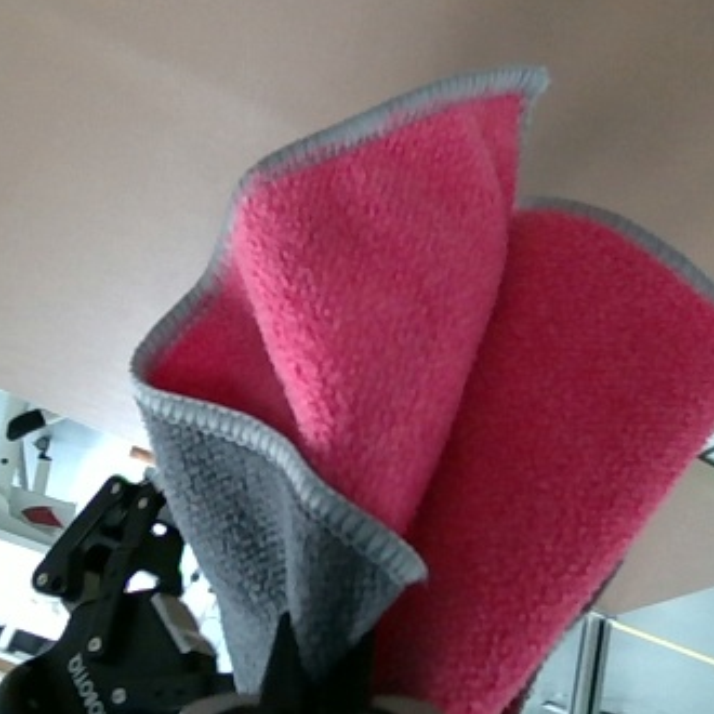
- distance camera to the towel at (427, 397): 6.8 inches
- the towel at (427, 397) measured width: 4.2 inches
